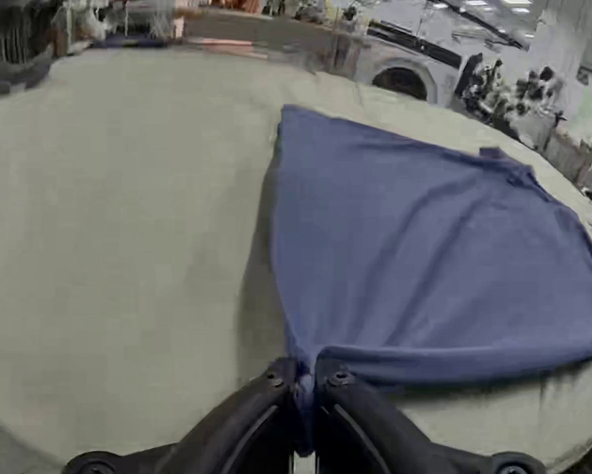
Prompt: I'm trying to figure out if the spot at pixel (359,108) or the spot at pixel (210,221) is closer to the camera. Which?
Response: spot at pixel (210,221)

Prompt: Does the spot at pixel (199,248) lie beyond 0.1 m of the camera?
Response: Yes

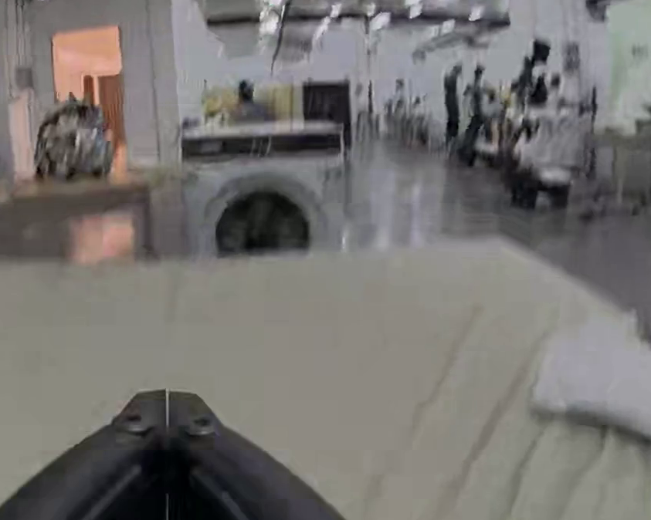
Prompt: I'm trying to figure out if the spot at pixel (13,358) or the spot at pixel (264,184) is closer to the camera. Which?
Response: spot at pixel (13,358)

Prompt: Does the spot at pixel (205,283) lie beyond 0.5 m of the camera?
Response: Yes

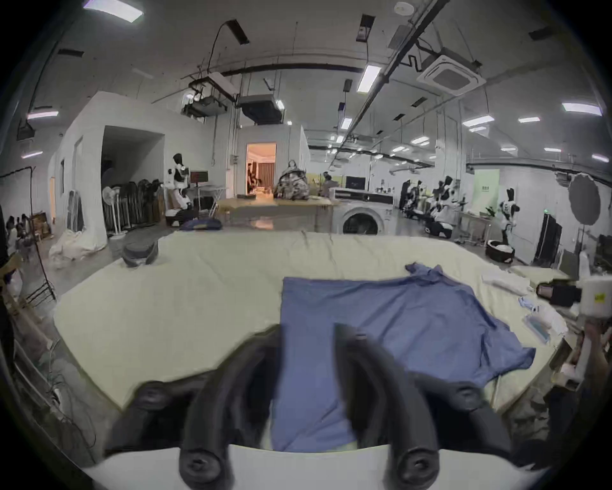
Prompt: I'm trying to figure out if the spot at pixel (425,279) or the spot at pixel (235,203) is closer to the camera. Which?
Response: spot at pixel (425,279)

Prompt: Does the spot at pixel (168,219) lie beyond 1.2 m of the camera?
Response: Yes

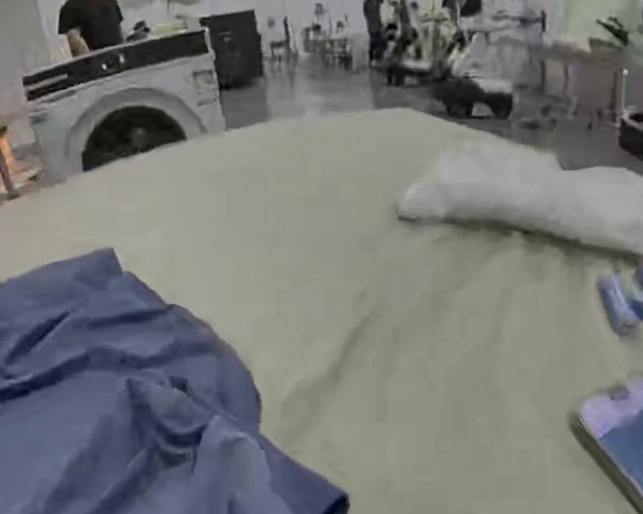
Prompt: I'm trying to figure out if the spot at pixel (531,306) or the spot at pixel (121,60) is closer to the camera. Which?
Response: spot at pixel (531,306)

Prompt: Does the spot at pixel (368,425) lie beyond 0.1 m of the camera?
Response: Yes

